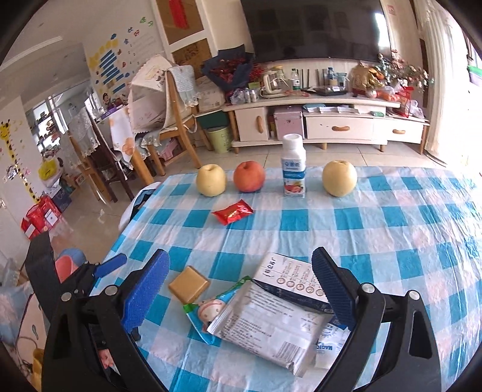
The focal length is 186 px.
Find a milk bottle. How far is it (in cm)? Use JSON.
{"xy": [294, 169], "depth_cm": 35.8}
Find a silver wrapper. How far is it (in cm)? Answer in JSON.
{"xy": [271, 326], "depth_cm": 19.6}
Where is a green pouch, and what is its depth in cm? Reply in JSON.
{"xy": [205, 311], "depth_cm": 22.5}
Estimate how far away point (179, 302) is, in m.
0.27
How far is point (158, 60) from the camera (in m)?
1.03
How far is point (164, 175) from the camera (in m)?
1.68
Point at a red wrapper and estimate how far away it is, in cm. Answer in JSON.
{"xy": [233, 213], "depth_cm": 37.5}
